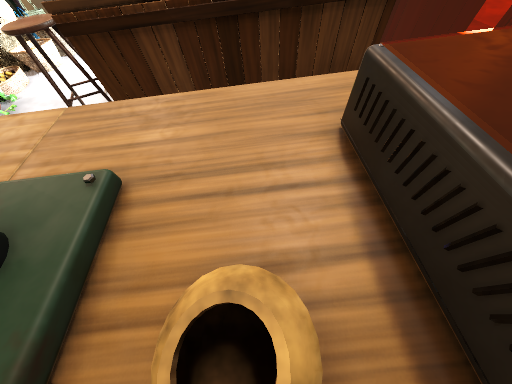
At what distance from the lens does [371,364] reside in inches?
5.28

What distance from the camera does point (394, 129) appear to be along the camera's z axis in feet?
0.546

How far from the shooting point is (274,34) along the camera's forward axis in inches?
45.51

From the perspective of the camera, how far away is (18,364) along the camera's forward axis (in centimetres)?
12.7

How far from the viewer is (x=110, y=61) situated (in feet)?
3.912

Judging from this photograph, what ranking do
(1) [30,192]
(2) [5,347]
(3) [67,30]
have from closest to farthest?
(2) [5,347] < (1) [30,192] < (3) [67,30]

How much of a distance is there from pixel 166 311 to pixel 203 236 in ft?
0.230

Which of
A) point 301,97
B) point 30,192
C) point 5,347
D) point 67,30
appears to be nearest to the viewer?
point 5,347

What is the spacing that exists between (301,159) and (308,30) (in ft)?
4.414

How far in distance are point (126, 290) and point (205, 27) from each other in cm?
141.5

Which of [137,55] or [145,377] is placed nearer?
[145,377]

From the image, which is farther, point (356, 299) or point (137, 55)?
point (137, 55)

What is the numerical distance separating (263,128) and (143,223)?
0.673ft

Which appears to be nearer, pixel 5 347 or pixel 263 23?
pixel 5 347

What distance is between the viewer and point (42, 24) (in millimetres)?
1219

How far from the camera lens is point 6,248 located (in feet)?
0.563

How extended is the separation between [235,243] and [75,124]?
370 millimetres

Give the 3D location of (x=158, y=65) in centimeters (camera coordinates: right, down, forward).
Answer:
(-64.4, -83.5, 123.5)

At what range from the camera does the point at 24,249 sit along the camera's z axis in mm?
171

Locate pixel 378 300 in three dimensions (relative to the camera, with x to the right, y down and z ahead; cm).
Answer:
(10.1, 9.0, 15.5)

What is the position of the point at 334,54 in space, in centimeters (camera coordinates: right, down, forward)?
(53.6, -93.9, 127.8)

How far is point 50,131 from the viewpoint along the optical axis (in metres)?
0.324

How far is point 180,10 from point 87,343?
1.436 m
